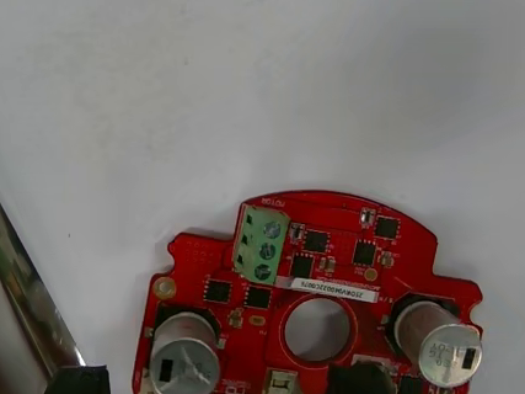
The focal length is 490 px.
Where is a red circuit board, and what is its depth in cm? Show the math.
Position in the image: (306, 366)
Opposite edges: (142, 325), (468, 386)
Span in pixels = sqrt((468 - 142)^2 + (386 - 325)^2) = 332 px
Actual span ≈ 9.1 cm
Distance = focal length * actual span / span in pixels = 490 * 9.1 / 332 = 13.4 cm
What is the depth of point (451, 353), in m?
0.114
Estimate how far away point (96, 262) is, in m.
0.127
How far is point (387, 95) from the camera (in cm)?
12.2
